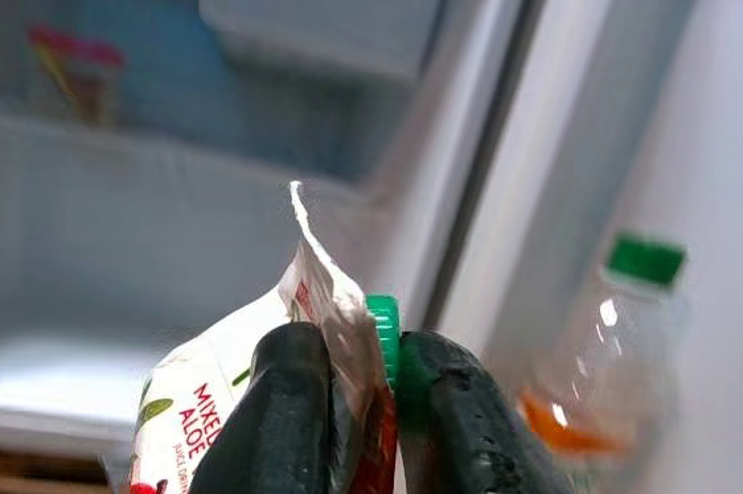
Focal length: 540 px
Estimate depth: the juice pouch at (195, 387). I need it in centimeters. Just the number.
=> 13.7
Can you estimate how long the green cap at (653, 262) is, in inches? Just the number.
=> 1.2
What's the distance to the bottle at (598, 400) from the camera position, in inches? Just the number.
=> 9.3
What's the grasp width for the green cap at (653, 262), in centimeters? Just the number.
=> 1.7
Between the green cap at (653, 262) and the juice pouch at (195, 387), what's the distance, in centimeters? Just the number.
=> 20.0
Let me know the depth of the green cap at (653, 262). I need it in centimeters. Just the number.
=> 22.8
